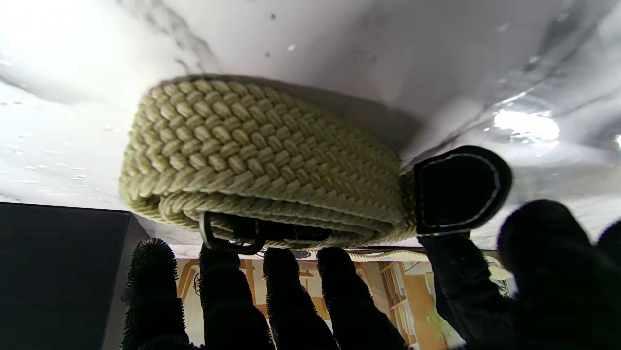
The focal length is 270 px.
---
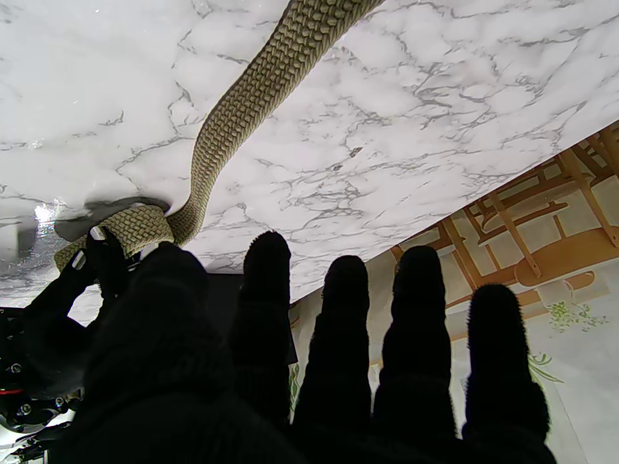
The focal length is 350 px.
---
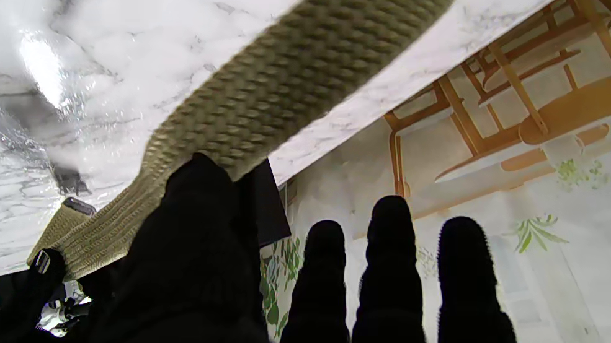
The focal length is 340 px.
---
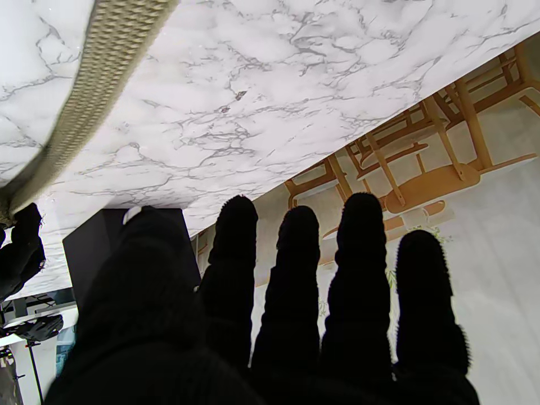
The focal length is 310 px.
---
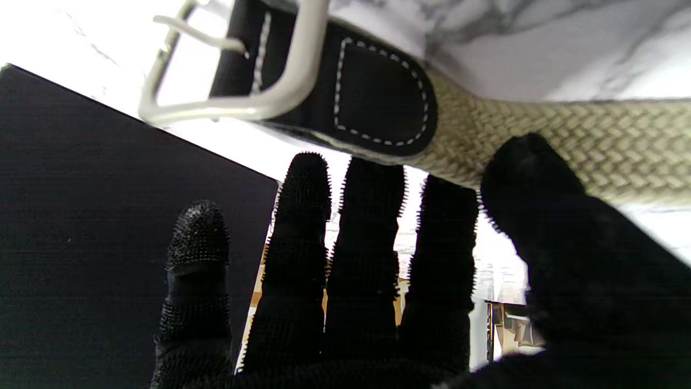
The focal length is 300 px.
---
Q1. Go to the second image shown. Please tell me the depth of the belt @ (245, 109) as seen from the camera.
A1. 21.4 centimetres.

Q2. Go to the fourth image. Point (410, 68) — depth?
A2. 35.0 centimetres.

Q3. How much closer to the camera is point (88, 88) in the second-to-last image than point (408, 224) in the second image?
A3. 29.7 centimetres.

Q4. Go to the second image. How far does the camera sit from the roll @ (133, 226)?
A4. 29.1 centimetres.

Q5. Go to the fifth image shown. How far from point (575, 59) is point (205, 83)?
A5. 12.4 centimetres.

